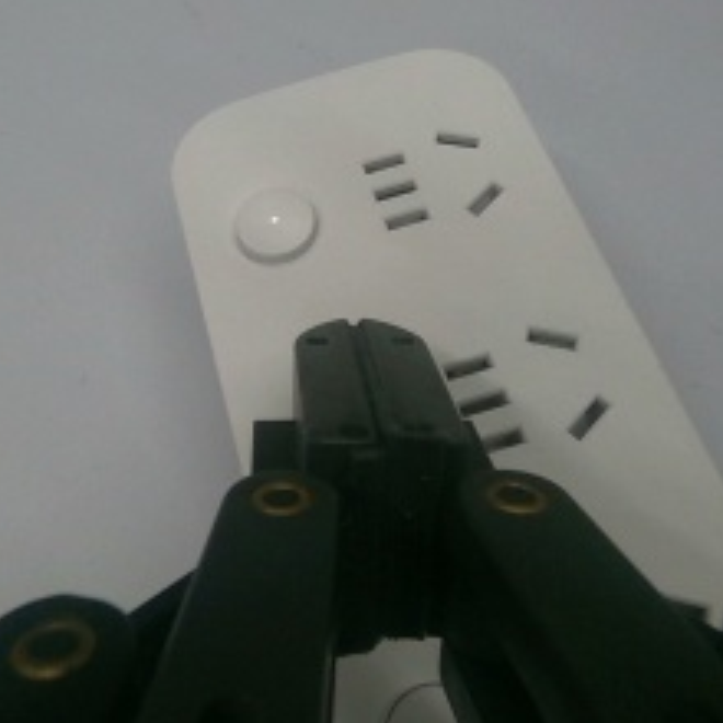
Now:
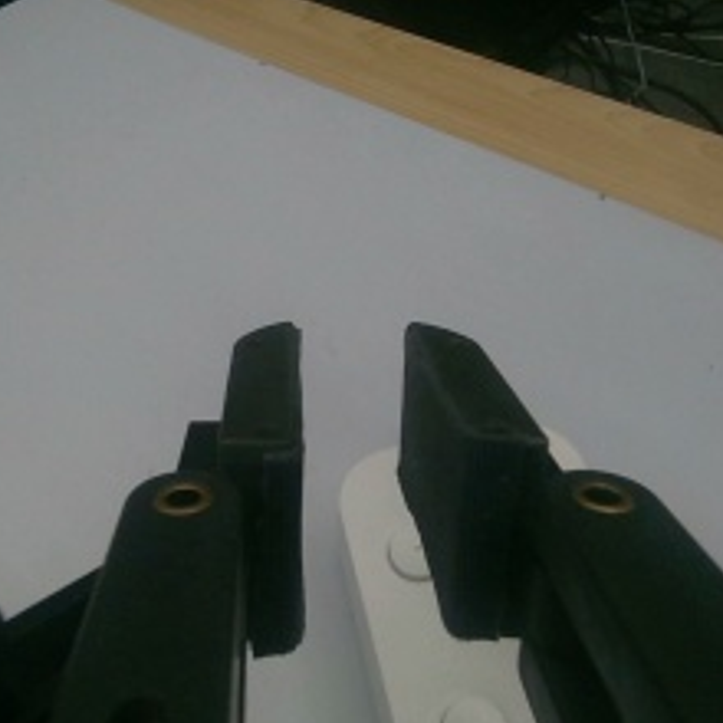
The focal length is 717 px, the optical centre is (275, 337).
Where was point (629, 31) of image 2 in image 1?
out of view
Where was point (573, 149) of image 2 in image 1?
out of view
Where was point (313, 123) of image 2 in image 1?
out of view
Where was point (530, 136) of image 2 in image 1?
out of view
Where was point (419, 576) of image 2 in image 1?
[278, 254]
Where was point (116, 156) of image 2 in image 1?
out of view
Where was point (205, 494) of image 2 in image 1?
on the gripper
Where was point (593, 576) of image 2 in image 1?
on the gripper
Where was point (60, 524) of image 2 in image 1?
out of view
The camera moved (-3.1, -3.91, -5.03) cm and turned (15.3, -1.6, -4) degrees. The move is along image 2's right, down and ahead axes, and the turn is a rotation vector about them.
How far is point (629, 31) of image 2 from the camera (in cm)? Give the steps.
In image 1: out of view, so can't triangulate
Depth: about 152.9 cm
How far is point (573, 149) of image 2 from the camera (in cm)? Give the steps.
In image 1: out of view, so can't triangulate
Depth: about 34.4 cm
